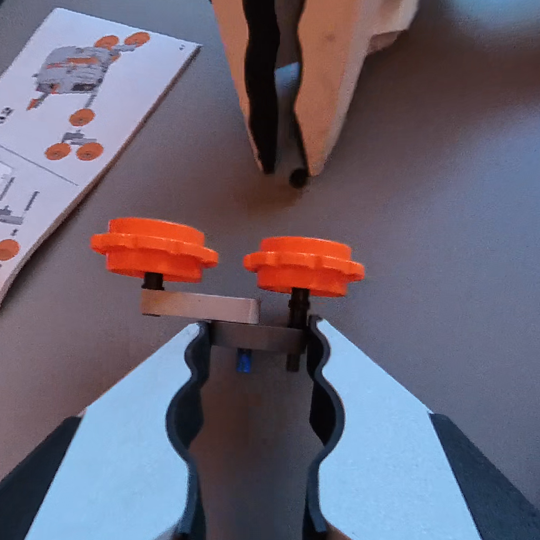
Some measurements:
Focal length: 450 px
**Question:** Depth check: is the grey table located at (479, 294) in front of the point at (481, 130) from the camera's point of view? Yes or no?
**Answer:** yes

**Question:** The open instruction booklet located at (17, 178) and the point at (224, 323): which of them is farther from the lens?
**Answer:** the open instruction booklet located at (17, 178)

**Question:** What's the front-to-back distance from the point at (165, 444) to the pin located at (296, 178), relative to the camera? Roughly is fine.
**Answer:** 13 cm

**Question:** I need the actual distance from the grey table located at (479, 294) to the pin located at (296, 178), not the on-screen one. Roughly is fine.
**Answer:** 9 cm

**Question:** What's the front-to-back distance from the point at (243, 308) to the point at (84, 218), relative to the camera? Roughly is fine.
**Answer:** 9 cm

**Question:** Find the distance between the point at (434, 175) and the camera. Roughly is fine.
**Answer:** 19 cm

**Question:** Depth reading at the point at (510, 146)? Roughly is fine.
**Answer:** 19 cm

